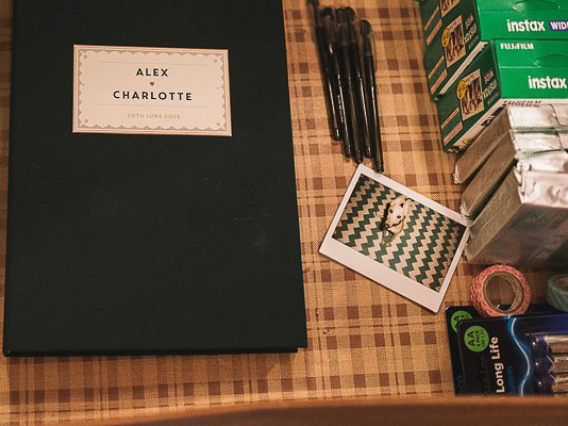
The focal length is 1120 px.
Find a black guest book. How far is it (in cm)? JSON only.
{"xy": [150, 162], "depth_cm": 87.1}
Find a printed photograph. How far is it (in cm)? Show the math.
Pixel: (396, 238)
Endpoints: (341, 201), (451, 274)
Size in pixels = √((451 - 341)² + (274 - 201)²) = 132 px
Real size ≈ 10.4 cm
Depth = focal length × real size / size in pixels = 1120 × 10.4 / 132 = 88.2 cm
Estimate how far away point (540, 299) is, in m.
0.883
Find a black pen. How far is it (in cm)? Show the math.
Pixel: (371, 96)
Endpoints: (364, 20), (379, 171)
Size in pixels = √((379 - 364)² + (171 - 20)²) = 152 px
Real size ≈ 12.5 cm
Depth = focal length × real size / size in pixels = 1120 × 12.5 / 152 = 92.1 cm
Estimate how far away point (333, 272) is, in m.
0.888
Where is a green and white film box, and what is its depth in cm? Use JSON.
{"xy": [527, 82], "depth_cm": 83.8}
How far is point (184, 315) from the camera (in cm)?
83.9
